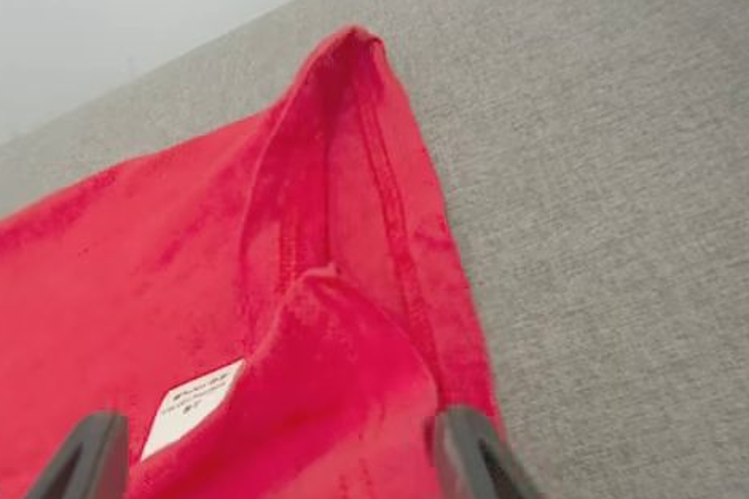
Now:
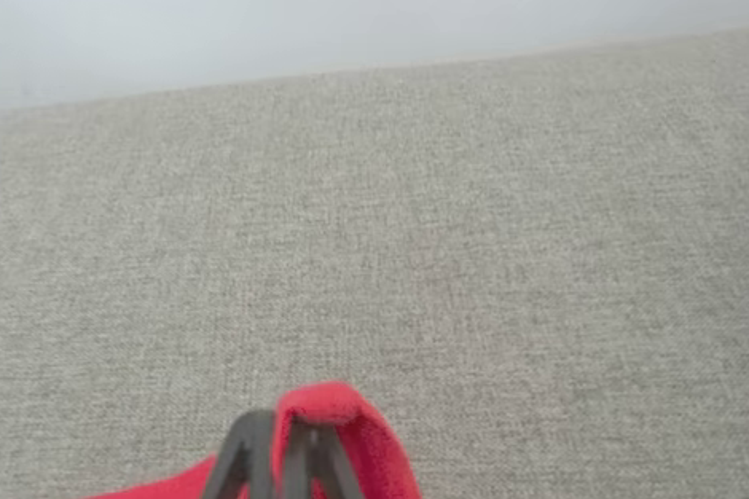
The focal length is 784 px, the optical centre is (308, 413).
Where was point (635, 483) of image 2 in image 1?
[608, 124]
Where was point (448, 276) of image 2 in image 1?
[467, 54]
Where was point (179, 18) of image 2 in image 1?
out of view
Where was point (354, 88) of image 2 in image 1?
out of view
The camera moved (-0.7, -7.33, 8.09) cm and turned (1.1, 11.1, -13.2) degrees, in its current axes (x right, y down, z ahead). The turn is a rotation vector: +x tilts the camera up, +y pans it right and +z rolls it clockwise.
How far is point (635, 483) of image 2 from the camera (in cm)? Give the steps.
Same point in image 1: (608, 124)
Lens distortion: small
With the camera's turn undone = (608, 124) rotated by (-1.1, -11.1, 13.2) degrees = (495, 212)
Disparity in y = 212 − 483 = -271 px
Pixels from centre = 212 − 413 = -201 px
Depth = (focal length × move down − pixels from centre × move ahead) / disparity = (784 × (-7.33) − (-201) × 8.09) / (-271) = (-5746.72 − (-1626.09)) / (-271) = -4120.63 / (-271) = 15.2 cm
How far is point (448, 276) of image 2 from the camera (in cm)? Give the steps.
Same point in image 1: (467, 54)
Lens distortion: small
With the camera's turn undone = (467, 54) rotated by (-1.1, -11.1, 13.2) degrees = (386, 109)
Disparity in y = 109 − 276 = -167 px
Pixels from centre = 109 − 413 = -304 px
Depth = (focal length × move down − pixels from centre × move ahead) / disparity = (784 × (-7.33) − (-304) × 8.09) / (-167) = (-5746.72 − (-2459.36)) / (-167) = -3287.36 / (-167) = 19.7 cm
